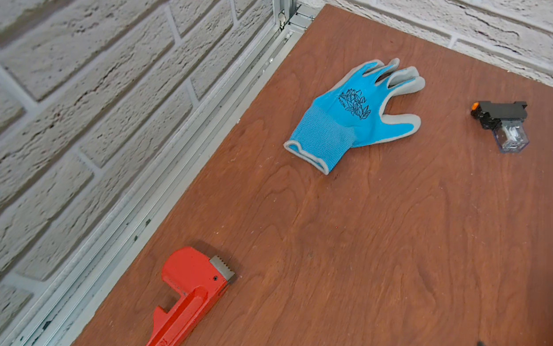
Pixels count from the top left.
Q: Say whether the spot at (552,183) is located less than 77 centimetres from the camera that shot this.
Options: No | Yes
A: Yes
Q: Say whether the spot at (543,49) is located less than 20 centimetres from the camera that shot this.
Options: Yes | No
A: No
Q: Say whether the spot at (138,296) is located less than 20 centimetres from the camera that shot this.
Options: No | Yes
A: No
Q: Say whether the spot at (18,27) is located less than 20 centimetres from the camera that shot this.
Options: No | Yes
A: No
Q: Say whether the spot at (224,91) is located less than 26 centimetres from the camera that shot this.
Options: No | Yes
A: No
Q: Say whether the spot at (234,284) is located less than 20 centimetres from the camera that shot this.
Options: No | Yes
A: No
